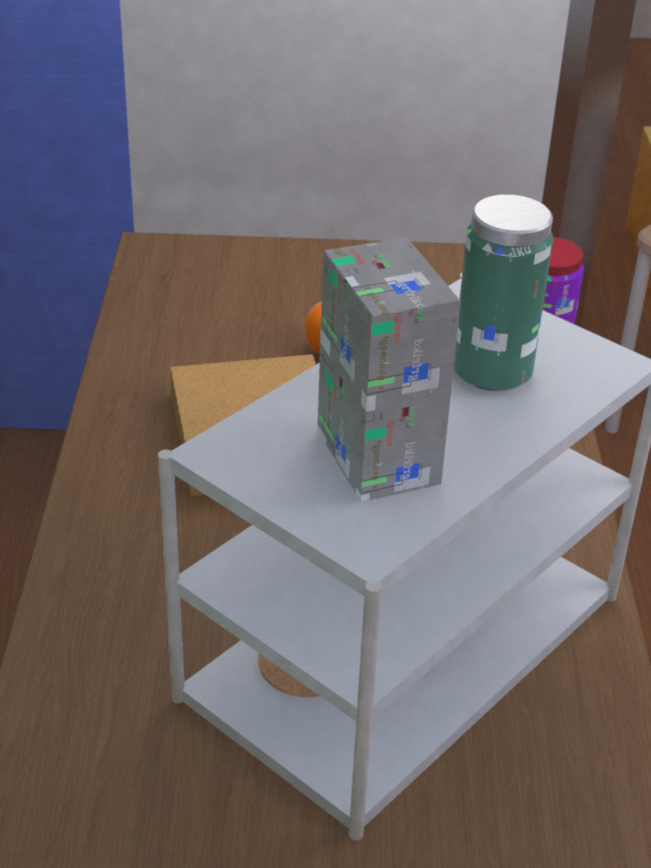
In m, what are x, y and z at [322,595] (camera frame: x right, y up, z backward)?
(-0.002, -0.135, -1.128)

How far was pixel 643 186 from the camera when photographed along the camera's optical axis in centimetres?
336.5

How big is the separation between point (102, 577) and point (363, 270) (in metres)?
0.530

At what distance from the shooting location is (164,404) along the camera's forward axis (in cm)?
159.0

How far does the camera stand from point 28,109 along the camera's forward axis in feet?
7.750

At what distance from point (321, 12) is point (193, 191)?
1.127 feet

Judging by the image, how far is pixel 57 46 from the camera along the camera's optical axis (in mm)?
2292

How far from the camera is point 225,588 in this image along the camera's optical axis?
1131mm

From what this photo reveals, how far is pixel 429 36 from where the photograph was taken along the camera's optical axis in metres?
1.924

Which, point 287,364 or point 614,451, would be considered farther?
point 614,451

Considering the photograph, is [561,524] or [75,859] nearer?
[75,859]

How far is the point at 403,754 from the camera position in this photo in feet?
3.822

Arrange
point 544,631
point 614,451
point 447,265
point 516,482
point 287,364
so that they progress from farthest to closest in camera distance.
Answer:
point 614,451 > point 447,265 > point 287,364 > point 544,631 > point 516,482

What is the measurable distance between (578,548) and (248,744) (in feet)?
1.418

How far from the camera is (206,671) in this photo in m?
1.235

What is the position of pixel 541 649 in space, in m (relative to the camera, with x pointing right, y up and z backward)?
(0.203, -0.203, -1.270)

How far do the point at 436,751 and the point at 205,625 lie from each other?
266mm

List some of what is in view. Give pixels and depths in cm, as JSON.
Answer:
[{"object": "box", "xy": [386, 366], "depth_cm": 94.8}]
